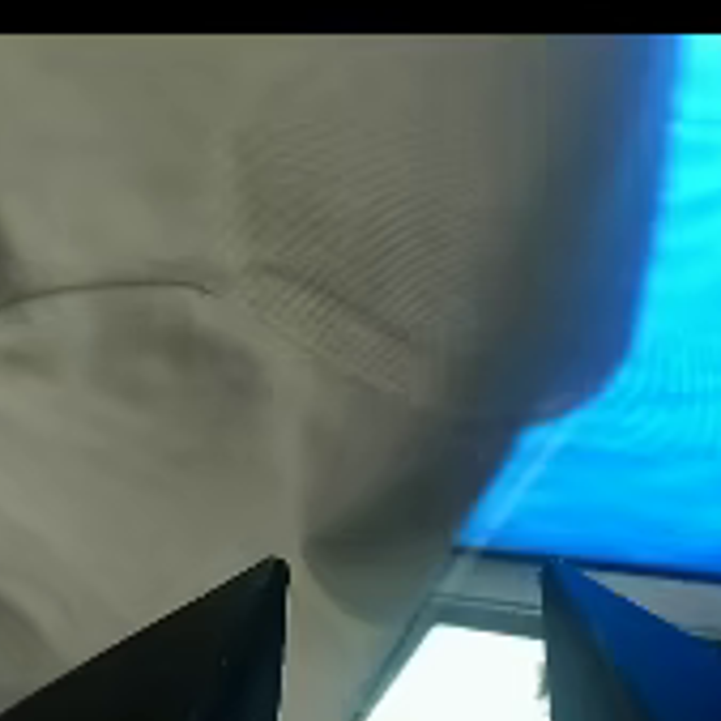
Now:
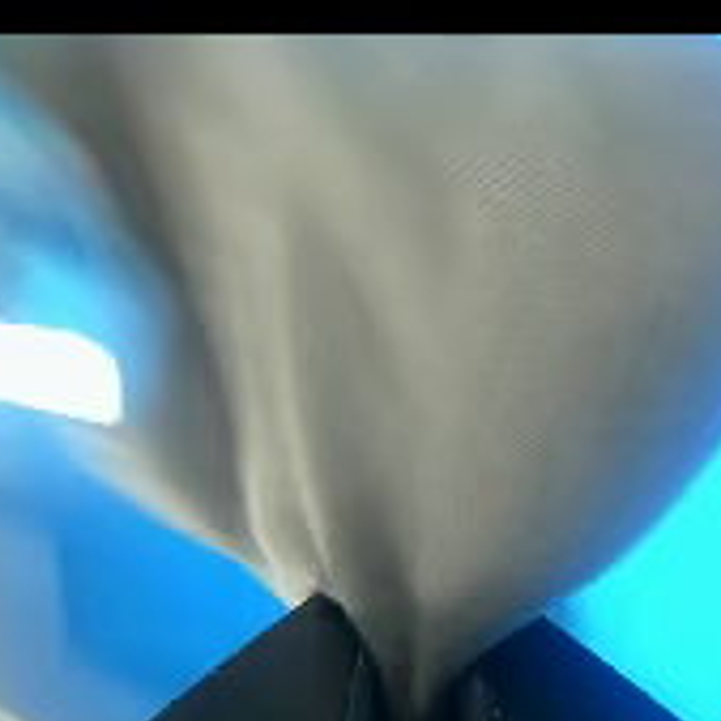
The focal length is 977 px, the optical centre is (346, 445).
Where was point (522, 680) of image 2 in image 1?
on the gripper
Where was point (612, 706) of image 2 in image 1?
on the gripper
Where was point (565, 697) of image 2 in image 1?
on the gripper
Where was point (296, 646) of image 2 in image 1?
on the gripper
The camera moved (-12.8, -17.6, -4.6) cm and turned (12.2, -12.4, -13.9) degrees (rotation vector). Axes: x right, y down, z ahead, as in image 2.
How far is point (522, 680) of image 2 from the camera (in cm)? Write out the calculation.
Same point in image 1: it moves with the camera, so can't triangulate
Estimated depth ≈ 11.7 cm
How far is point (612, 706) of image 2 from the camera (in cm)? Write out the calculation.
Same point in image 1: it moves with the camera, so can't triangulate
Estimated depth ≈ 10.9 cm
